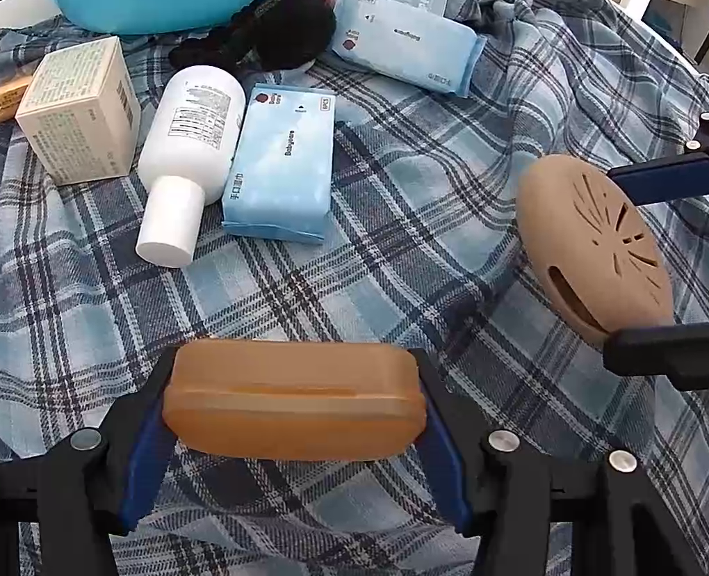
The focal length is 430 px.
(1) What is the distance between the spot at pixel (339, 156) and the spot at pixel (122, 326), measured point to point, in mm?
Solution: 124 mm.
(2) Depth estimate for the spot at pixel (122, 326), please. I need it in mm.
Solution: 147 mm.
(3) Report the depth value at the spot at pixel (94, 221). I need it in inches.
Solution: 6.5 in.
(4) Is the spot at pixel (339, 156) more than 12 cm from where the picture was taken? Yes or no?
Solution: Yes.
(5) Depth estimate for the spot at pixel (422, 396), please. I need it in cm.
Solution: 9.4 cm.
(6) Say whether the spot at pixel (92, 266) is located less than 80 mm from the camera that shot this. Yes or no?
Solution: No.
